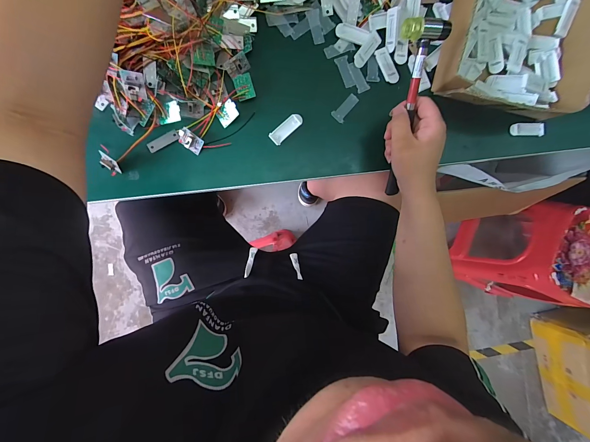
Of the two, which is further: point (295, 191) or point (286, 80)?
point (295, 191)

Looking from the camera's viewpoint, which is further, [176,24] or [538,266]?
[538,266]

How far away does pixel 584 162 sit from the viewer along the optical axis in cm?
60.2

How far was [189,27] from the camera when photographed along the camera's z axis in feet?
1.174

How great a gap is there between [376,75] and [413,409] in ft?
1.514

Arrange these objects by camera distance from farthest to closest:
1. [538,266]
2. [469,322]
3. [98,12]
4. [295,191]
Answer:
[469,322] > [295,191] > [538,266] > [98,12]

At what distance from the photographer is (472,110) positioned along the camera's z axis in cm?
47.6

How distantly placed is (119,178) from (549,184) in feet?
2.685

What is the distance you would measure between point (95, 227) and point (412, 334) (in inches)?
46.57

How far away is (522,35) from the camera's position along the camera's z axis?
42.2 cm

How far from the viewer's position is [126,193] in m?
0.404

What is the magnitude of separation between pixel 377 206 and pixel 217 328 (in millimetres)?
384

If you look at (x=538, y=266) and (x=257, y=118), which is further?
(x=538, y=266)

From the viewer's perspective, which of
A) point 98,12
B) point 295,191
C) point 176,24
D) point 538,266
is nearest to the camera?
point 98,12

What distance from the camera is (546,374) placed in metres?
1.287

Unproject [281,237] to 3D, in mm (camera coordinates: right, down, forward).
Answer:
(-52, 63, 1041)

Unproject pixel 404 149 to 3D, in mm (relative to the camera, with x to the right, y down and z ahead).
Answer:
(148, -97, 371)

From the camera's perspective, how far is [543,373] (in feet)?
4.287

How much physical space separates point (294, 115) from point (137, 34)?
0.225m

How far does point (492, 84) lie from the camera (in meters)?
0.430

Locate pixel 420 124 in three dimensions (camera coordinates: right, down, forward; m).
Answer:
(0.173, -0.133, 0.379)

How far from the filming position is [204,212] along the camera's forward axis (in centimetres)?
59.9

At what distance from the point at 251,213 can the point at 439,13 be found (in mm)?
874
